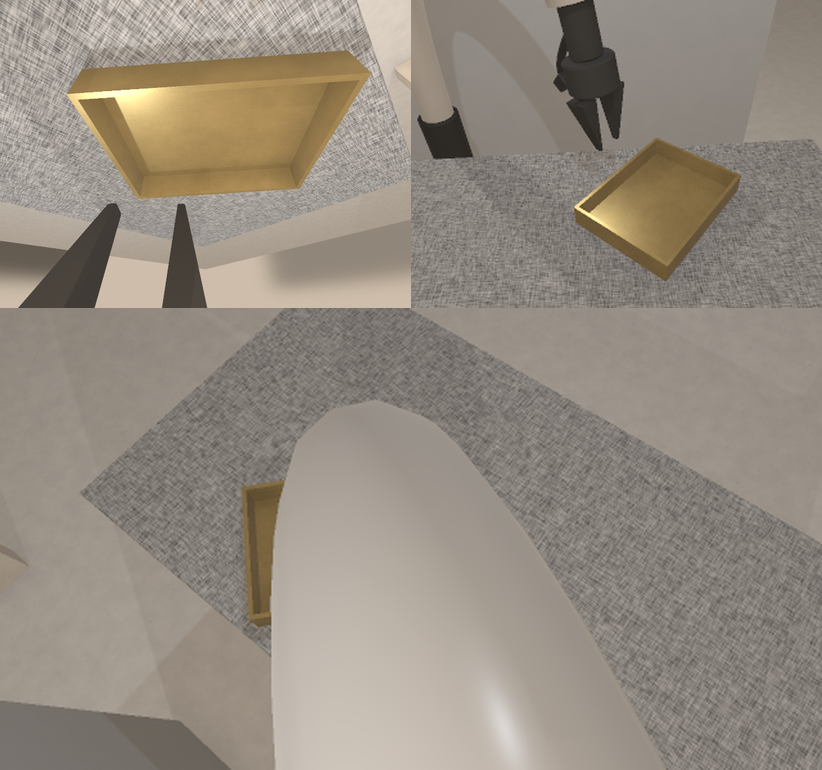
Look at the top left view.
Q: How far is the tray at <218, 121> from me, looking through this camera, in mm? No need to be exact. Number only.
A: 240
Q: Need depth of point <151, 89> from the camera. Report lengths in mm. No need to be exact. Number only.
A: 163
Q: So how far away from us is point <69, 96> in this picture, in mm? No need to be exact. Number only.
A: 165
Q: Which is further into the scene, point <209, 158> or point <337, 178>?
A: point <337, 178>
